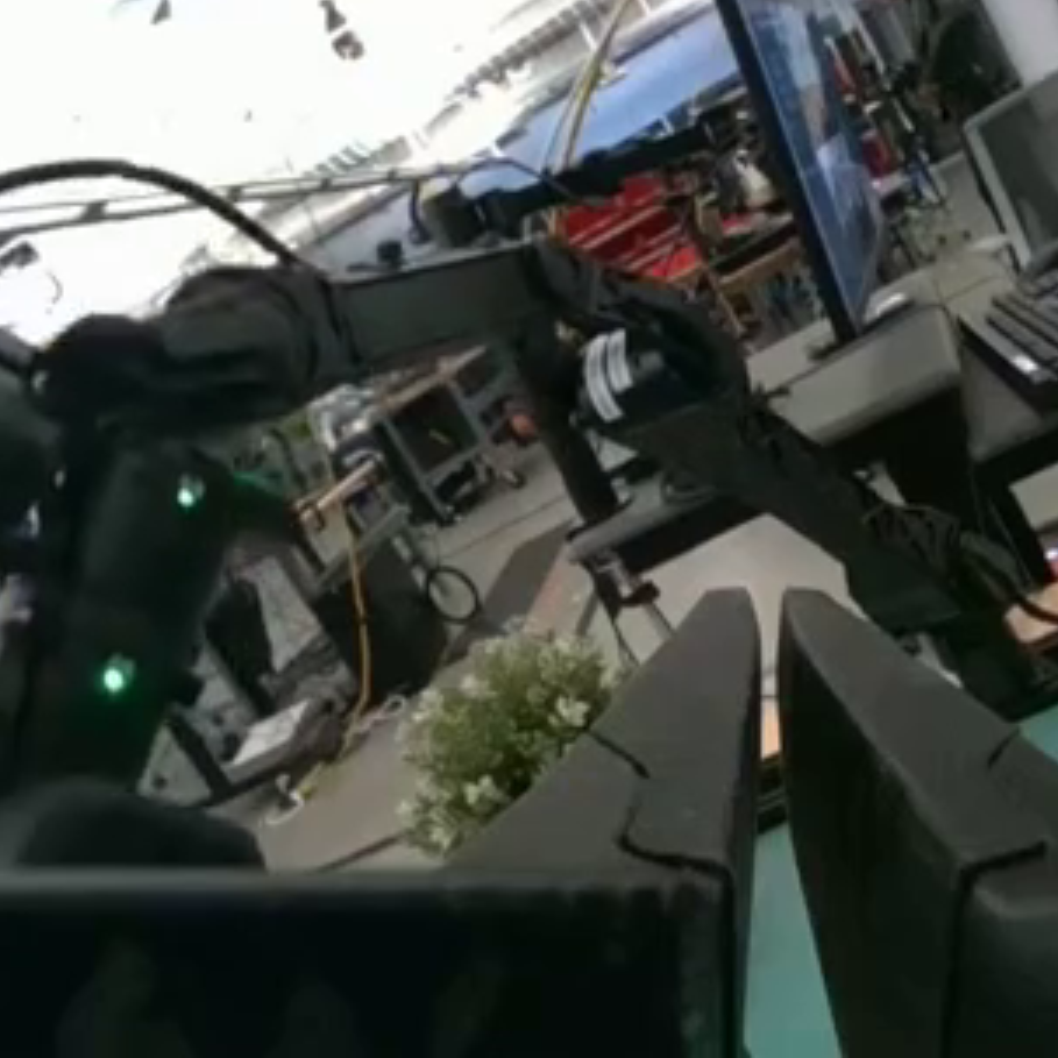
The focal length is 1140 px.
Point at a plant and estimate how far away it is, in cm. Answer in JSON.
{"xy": [494, 728], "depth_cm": 67.9}
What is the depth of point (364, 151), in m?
5.059
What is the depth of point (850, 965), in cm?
7.8
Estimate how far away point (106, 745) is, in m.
0.327
